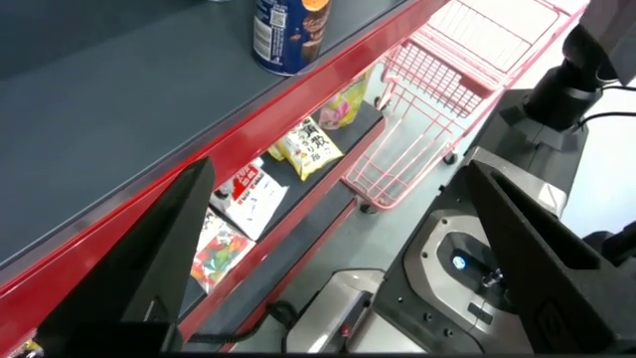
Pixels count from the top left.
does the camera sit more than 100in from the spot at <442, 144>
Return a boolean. false
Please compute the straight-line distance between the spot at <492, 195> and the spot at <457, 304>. 11.6in
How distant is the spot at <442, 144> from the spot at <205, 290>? 52.1in
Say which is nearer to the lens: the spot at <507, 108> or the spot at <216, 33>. the spot at <216, 33>
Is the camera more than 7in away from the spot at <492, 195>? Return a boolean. false
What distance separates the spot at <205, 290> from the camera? 23.0in
